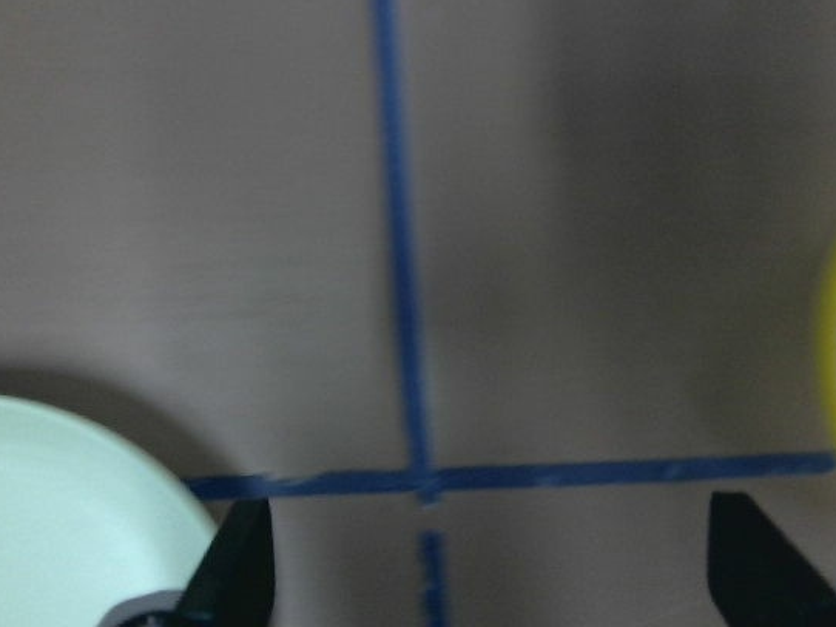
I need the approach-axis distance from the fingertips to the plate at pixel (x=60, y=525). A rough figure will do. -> 11 centimeters.
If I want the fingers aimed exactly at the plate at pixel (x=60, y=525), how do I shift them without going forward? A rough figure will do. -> Left 16 centimeters and down 6 centimeters.
